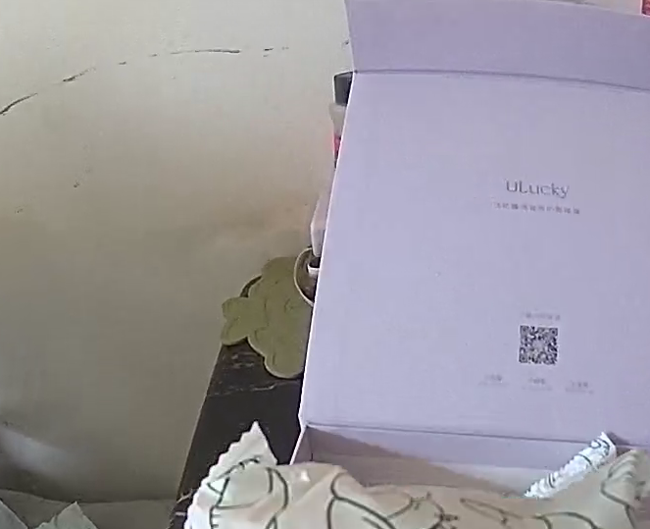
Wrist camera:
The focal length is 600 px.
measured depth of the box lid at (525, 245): 301 millimetres.
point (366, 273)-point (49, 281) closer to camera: Point (366, 273).
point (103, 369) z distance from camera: 634 millimetres.
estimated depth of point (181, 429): 670 millimetres.
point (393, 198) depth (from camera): 327 millimetres.
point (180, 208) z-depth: 536 millimetres.
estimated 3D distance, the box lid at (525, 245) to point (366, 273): 83 millimetres.
